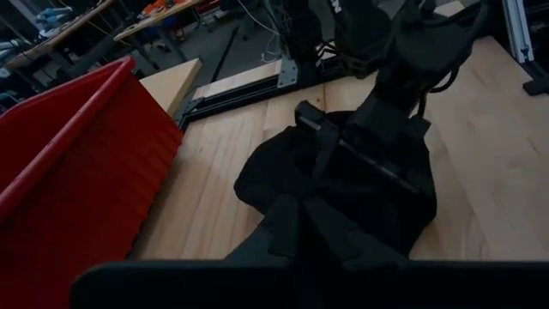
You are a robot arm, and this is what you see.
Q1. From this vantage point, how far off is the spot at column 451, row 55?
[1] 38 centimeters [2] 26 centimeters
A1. [2]

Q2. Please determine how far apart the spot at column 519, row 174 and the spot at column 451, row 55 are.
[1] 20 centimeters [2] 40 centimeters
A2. [1]

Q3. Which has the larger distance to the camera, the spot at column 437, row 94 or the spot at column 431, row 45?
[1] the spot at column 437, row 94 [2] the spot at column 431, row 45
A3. [1]

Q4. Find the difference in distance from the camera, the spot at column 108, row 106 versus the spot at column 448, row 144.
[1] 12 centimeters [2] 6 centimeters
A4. [2]

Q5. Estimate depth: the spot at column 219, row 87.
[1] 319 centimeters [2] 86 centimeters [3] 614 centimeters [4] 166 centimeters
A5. [2]

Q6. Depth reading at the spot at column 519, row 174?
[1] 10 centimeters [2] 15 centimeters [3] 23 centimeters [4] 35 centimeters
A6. [4]

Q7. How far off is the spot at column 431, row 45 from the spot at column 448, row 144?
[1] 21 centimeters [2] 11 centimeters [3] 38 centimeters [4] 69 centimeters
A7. [1]

